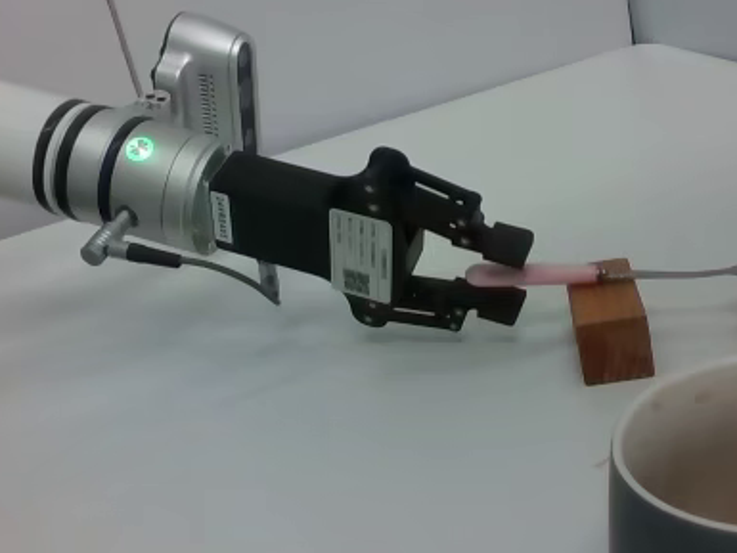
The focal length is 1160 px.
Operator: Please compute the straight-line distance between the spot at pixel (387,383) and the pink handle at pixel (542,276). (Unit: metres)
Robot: 0.086 m
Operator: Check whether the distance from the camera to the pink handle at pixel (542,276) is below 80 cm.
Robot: yep
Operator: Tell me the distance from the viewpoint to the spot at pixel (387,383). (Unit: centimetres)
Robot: 53.1 cm
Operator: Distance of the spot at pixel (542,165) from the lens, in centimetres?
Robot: 74.8 cm
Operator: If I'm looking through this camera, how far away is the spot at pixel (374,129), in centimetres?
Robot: 90.4 cm
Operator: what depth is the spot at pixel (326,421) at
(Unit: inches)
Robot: 20.2 in
